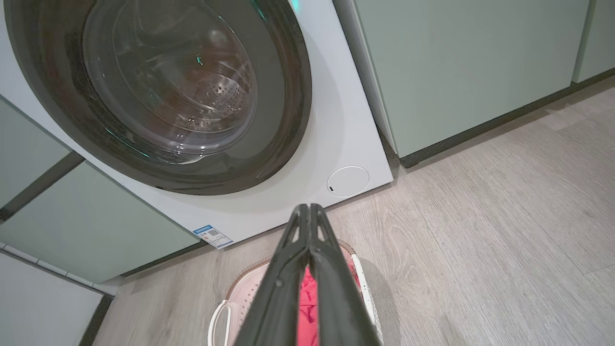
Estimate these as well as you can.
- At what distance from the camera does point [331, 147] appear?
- about 55.1 cm
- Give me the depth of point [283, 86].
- about 41.9 cm
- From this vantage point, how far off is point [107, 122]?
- about 46.9 cm
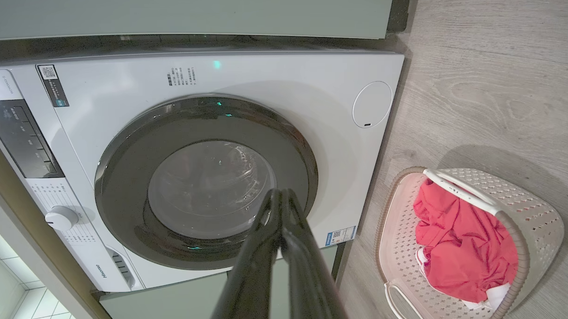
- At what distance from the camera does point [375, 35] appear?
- about 49.4 cm
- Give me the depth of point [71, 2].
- about 32.9 cm
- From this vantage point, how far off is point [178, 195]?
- about 55.4 cm
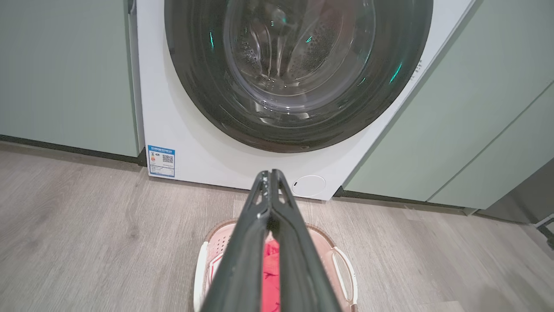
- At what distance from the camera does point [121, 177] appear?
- about 62.9 cm
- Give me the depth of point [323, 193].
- about 75.0 cm
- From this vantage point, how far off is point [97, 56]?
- about 41.1 cm
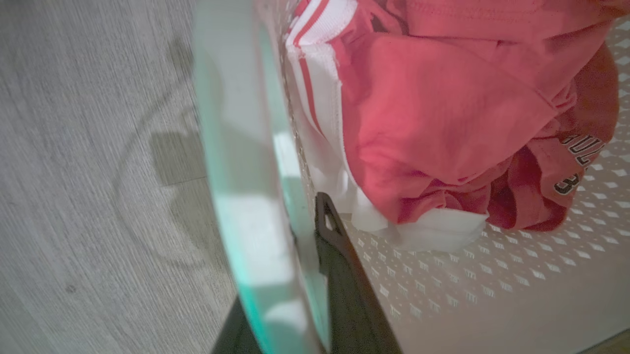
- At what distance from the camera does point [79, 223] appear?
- about 21.5 cm
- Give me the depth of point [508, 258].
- about 17.7 cm
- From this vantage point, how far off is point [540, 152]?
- about 18.9 cm
